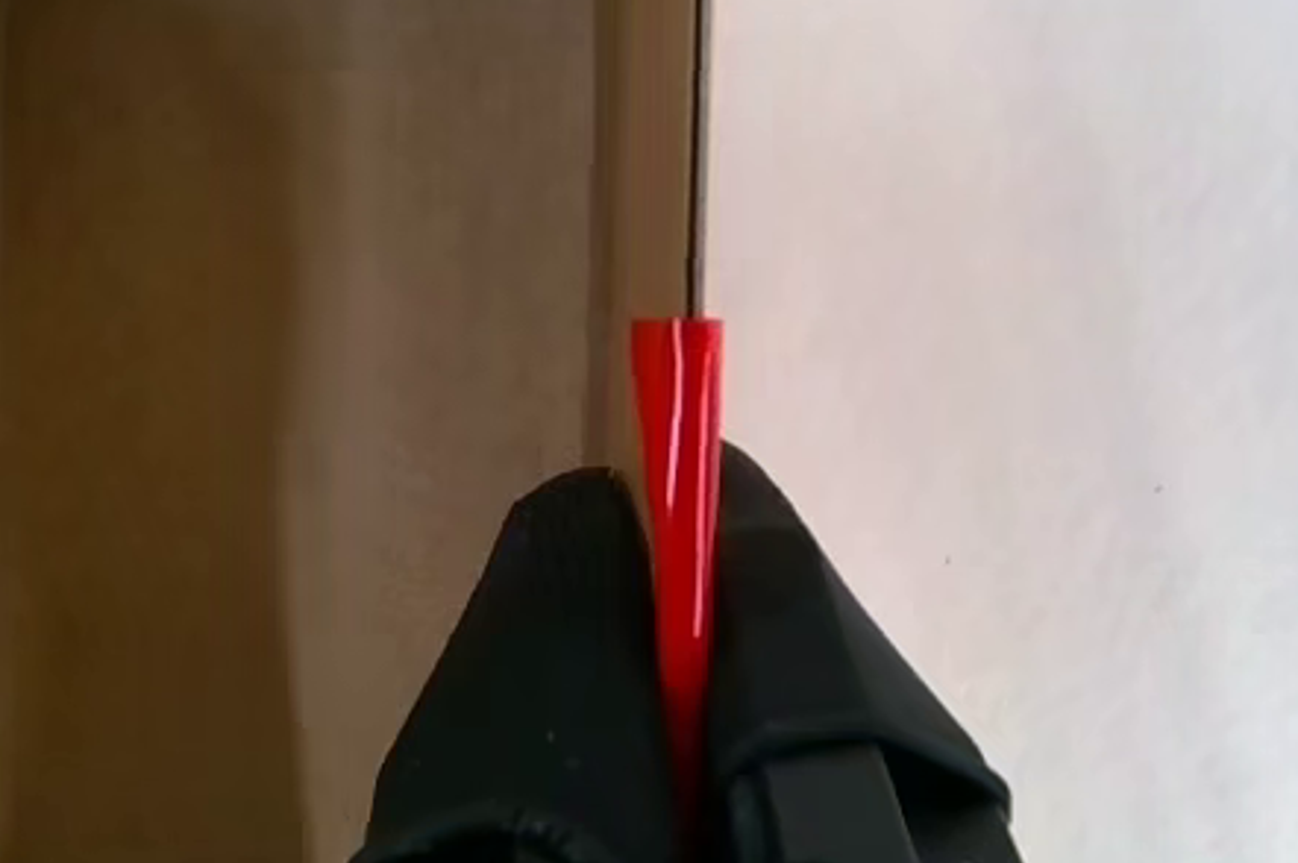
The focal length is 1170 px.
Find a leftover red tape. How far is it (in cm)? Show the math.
Pixel: (679, 427)
Opposite edges: (676, 318), (676, 773)
Apparent size = 773 - 318 = 455 px
Real size ≈ 2.5 cm
Distance from the camera = focal length × real size / apparent size = 1170 × 2.5 / 455 = 6.4 cm
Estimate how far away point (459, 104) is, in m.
0.173
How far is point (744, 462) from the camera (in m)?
0.085
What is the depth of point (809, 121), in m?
0.192
